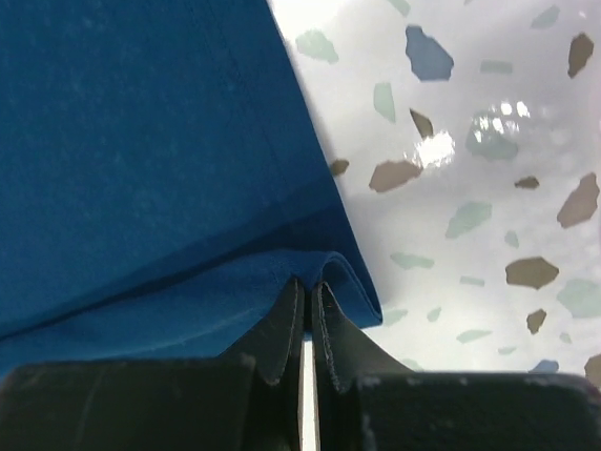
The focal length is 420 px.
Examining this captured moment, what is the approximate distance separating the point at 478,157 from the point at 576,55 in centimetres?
4.4

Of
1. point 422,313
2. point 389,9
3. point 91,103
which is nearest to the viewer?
point 389,9

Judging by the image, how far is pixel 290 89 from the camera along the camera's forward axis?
15.4 centimetres

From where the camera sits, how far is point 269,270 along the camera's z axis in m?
0.18

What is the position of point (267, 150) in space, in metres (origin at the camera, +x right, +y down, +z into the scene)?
(-0.013, -0.029, 0.165)

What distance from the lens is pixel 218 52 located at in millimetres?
152

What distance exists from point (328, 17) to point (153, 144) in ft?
0.28

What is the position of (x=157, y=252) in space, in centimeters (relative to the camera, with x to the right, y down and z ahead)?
(-6.8, 1.3, 19.7)

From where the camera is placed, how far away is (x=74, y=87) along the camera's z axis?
0.16m

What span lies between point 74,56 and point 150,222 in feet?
0.23

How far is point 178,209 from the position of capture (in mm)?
184

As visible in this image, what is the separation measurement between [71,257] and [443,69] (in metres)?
0.19

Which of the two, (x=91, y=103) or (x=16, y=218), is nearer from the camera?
(x=91, y=103)

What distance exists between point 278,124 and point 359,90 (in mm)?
33

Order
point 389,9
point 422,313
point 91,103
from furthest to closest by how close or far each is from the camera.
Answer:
1. point 422,313
2. point 91,103
3. point 389,9

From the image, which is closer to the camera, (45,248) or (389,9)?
(389,9)

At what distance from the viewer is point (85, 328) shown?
0.22 m

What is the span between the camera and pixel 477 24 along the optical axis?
13.6cm

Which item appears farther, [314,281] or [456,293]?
[456,293]

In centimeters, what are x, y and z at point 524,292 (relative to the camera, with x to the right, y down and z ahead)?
(9.8, 2.9, 17.5)

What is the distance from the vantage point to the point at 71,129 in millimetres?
173

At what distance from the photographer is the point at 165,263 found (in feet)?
0.65
